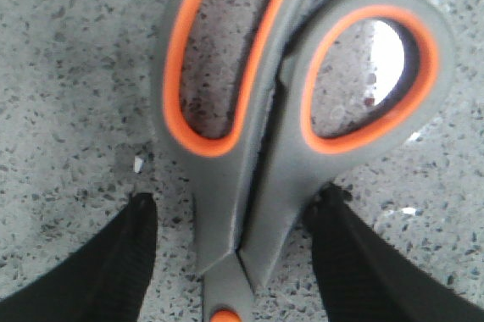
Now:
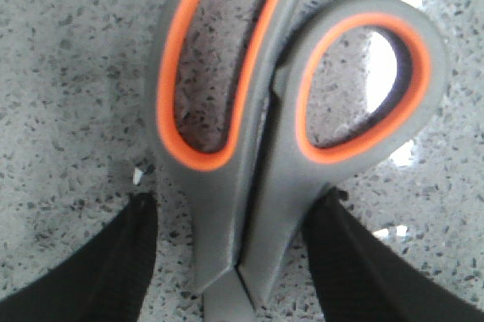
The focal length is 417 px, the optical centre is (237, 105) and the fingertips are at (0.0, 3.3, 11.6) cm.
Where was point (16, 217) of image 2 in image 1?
[22, 209]
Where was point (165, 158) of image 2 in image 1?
[169, 145]
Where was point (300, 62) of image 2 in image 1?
[308, 52]
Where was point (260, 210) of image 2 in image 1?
[262, 197]
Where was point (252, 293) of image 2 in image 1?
[251, 277]
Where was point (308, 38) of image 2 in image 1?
[317, 29]
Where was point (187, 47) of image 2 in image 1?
[193, 36]
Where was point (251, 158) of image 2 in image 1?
[255, 145]
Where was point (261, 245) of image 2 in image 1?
[262, 231]
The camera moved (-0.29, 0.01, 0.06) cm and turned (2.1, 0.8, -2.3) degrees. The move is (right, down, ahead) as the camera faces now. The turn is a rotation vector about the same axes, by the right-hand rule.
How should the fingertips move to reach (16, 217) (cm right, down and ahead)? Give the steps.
In image 1: (22, 209)
Lens distortion: small
Without the rotation = (22, 209) rotated by (-2.1, -0.8, 2.3) degrees = (8, 217)
Disparity in x = 8 - 16 = -8 px, too small to triangulate
Depth ≈ 13.3 cm
Right of the camera ≈ -6.9 cm
Down from the camera ≈ 3.5 cm
From the fingertips = (right, down, depth) - fingertips = (-6.9, 3.5, 13.3) - (0.0, 3.3, 11.6) = (-6.9, 0.2, 1.7) cm
Between the fingers? no
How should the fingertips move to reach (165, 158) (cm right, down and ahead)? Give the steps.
In image 1: (169, 145)
Lens distortion: small
Without the rotation = (169, 145) rotated by (-2.1, -0.8, 2.3) degrees = (161, 158)
Disparity in x = 161 - 165 = -4 px, too small to triangulate
Depth ≈ 12.0 cm
Right of the camera = (x - centre x) * depth / focal length = (165 - 237) * 12.0 / 417 = -2.1 cm
Down from the camera = (y - centre y) * depth / focal length = (158 - 105) * 12.0 / 417 = 1.5 cm
From the fingertips = (right, down, depth) - fingertips = (-2.1, 1.5, 12.0) - (0.0, 3.3, 11.6) = (-2.1, -1.8, 0.4) cm
Between the fingers? maybe
